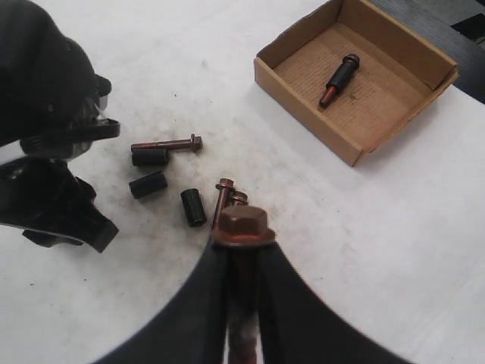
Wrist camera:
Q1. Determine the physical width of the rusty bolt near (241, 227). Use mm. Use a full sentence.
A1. The rusty bolt near (241, 227) measures 16 mm across.

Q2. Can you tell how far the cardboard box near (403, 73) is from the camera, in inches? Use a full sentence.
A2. Seen from the camera, the cardboard box near (403, 73) lies at a depth of 17.3 in.

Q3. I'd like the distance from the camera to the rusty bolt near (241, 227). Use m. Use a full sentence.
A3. Relative to the camera, the rusty bolt near (241, 227) sits at a depth of 0.110 m.

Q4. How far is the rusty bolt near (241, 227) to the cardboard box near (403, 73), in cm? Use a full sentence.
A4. The actual distance between the rusty bolt near (241, 227) and the cardboard box near (403, 73) is close to 39.8 cm.

